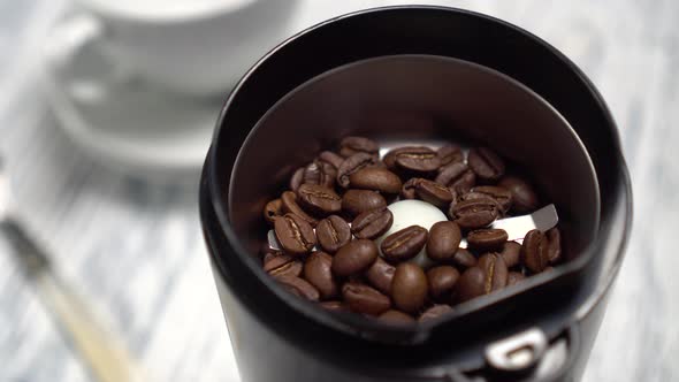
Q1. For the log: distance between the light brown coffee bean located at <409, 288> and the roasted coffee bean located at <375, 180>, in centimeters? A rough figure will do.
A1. About 3 cm.

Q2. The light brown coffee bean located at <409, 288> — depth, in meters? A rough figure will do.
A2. That's 0.21 m.

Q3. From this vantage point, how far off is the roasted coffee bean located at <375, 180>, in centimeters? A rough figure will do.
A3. About 23 cm from the camera.

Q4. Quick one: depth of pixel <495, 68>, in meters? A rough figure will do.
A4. Maybe 0.23 m.

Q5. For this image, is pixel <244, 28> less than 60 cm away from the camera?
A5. Yes.

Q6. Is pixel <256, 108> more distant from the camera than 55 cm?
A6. No.

